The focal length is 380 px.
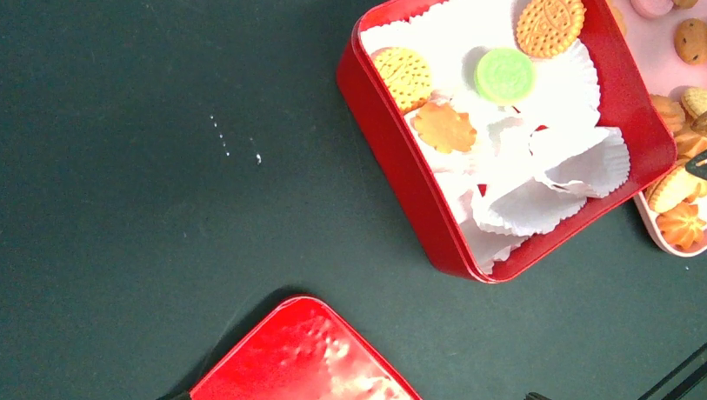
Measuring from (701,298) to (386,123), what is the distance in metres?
0.332

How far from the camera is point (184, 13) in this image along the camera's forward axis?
255 millimetres

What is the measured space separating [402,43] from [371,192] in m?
0.109

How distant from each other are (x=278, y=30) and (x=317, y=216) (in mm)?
134

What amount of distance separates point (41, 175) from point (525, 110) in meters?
0.328

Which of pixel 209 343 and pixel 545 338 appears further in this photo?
pixel 545 338

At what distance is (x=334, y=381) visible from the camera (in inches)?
9.83

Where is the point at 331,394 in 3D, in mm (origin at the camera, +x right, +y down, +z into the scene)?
(-14, 129, 249)

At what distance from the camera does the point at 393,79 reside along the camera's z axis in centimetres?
26.4

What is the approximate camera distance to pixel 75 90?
237 mm

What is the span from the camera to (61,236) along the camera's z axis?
0.747 ft

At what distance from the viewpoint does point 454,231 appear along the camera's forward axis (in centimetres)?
22.2

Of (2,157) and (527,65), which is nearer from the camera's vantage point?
(2,157)

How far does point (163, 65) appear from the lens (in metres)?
0.249

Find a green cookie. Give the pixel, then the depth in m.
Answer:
(503, 76), 0.269 m

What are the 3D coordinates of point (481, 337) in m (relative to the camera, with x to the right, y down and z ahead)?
(0.096, 0.103, 0.280)

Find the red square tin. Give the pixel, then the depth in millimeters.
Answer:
[394,159], 247 millimeters

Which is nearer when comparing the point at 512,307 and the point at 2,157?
the point at 2,157

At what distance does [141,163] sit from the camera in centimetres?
24.1
